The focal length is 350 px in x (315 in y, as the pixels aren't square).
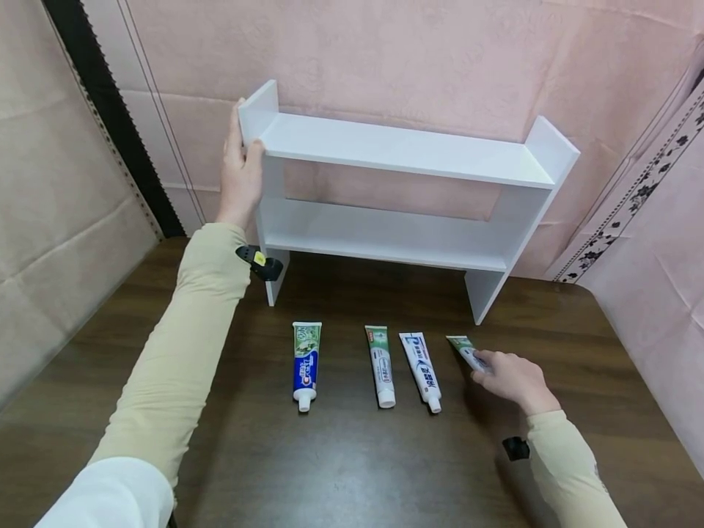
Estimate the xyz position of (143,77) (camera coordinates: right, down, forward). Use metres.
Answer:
(-0.318, -0.317, 0.564)

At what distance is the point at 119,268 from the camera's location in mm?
718

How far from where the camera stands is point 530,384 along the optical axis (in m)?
0.43

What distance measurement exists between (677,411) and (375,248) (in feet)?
1.89

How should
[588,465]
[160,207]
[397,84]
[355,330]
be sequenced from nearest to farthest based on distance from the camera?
[588,465]
[397,84]
[355,330]
[160,207]

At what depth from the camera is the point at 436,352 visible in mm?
615

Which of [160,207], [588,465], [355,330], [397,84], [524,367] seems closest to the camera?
[588,465]

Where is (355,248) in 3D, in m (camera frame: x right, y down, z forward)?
(0.007, -0.029, 0.583)

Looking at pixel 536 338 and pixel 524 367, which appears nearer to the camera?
pixel 524 367

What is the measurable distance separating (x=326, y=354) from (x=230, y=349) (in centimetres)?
16.2

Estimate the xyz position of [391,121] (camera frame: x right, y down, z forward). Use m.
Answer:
(0.067, -0.260, 0.569)

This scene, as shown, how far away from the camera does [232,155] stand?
432 mm

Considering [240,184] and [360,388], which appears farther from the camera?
[360,388]

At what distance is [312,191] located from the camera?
696 millimetres

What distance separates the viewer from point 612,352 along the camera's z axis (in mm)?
645

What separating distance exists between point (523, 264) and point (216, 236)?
663mm

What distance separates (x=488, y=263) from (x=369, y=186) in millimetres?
272

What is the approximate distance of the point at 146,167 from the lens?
69.3 centimetres

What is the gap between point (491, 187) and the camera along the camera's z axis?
0.63m

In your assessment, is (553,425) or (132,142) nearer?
(553,425)

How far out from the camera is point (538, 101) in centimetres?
51.5

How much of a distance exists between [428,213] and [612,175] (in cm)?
32.9

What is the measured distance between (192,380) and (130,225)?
0.54 metres
